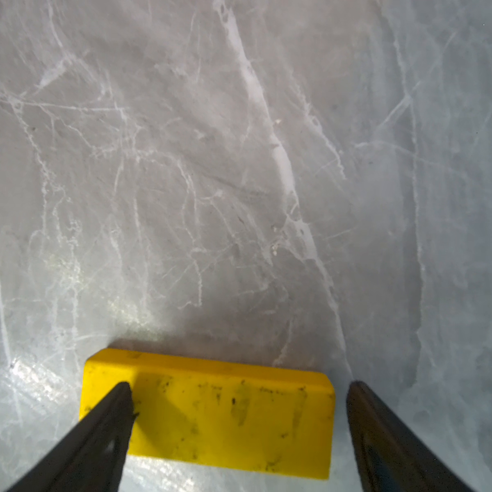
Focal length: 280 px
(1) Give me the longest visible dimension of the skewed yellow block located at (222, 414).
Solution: Approximately 0.089 metres.
